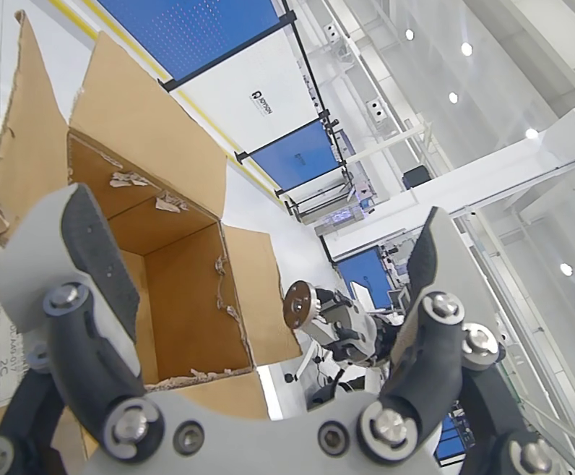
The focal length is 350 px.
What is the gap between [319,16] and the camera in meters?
7.40

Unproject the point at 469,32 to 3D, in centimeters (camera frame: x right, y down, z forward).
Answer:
(380.8, -424.5, 684.5)

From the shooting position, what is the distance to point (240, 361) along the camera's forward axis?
1.645 ft

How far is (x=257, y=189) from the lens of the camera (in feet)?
14.03

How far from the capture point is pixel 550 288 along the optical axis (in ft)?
24.06

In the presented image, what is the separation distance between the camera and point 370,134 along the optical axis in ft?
24.17

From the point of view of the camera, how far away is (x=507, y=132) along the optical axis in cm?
678.2

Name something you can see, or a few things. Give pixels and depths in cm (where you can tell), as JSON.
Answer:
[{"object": "flange", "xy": [302, 304]}, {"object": "box", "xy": [183, 292], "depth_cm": 55.5}]

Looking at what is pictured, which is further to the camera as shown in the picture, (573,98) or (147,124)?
(573,98)

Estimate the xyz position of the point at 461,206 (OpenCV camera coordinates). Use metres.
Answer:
(3.162, -0.573, 6.470)

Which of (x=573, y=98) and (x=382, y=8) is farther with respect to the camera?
(x=382, y=8)

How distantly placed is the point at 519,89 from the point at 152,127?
26.964ft

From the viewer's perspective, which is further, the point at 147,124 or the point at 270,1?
the point at 270,1

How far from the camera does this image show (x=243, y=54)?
250.4cm

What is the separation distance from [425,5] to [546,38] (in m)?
2.68

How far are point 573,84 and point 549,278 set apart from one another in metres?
3.85

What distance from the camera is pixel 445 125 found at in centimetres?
756.4

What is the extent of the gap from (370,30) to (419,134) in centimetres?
287.8
